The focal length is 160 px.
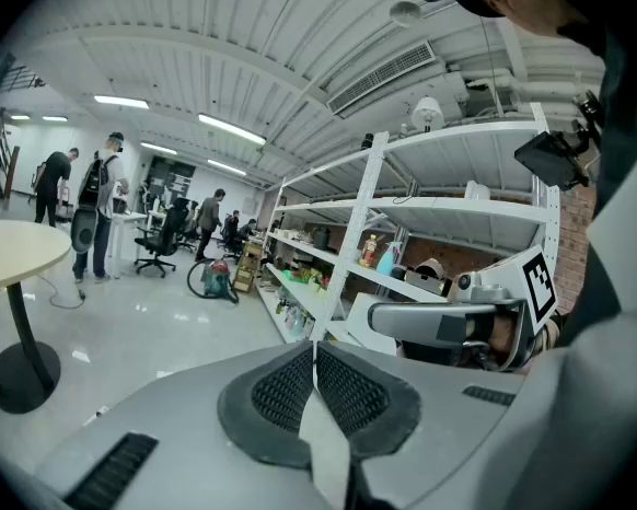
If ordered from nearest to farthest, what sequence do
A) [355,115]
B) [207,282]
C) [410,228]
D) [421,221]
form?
[421,221] < [410,228] < [355,115] < [207,282]

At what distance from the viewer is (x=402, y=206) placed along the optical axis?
31.62 inches

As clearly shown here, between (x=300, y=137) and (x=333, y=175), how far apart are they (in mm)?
1761

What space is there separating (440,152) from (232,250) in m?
4.283

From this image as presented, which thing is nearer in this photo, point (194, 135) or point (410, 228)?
point (410, 228)

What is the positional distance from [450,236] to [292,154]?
370.6 cm

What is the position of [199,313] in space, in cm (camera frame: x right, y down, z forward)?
(-128.3, 62.8, 149.5)

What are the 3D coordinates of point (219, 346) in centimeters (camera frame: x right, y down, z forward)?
(-85.6, 79.0, 118.7)

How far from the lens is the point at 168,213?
5.448ft

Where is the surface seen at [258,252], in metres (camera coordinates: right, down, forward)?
(-0.919, -0.045, 2.463)

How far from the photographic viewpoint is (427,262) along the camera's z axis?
27.22 inches

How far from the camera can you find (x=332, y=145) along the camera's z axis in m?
2.752

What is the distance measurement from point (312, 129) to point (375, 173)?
2.193 m

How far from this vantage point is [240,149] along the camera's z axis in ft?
12.513

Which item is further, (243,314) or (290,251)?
(290,251)

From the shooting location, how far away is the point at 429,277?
65.2 cm

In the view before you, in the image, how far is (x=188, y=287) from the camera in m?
1.747

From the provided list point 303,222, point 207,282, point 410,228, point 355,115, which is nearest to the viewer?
point 410,228

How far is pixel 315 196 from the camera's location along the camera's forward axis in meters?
2.831

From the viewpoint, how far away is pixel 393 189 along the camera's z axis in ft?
5.094

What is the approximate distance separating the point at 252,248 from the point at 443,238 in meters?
2.360

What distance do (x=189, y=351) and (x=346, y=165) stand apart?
2094mm

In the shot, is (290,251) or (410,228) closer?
(410,228)
